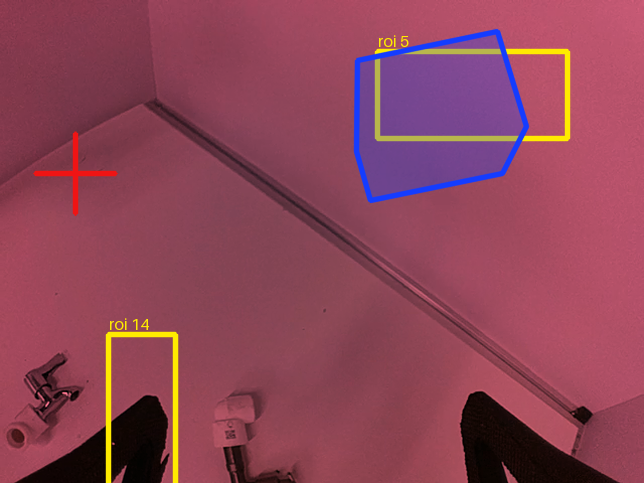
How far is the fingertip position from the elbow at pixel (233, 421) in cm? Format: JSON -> {"estimate_cm": 32.1}
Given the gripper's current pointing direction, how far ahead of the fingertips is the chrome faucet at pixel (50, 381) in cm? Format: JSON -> {"estimate_cm": 15.9}
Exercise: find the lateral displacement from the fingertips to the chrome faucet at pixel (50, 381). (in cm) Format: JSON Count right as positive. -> {"right_cm": -34.5}
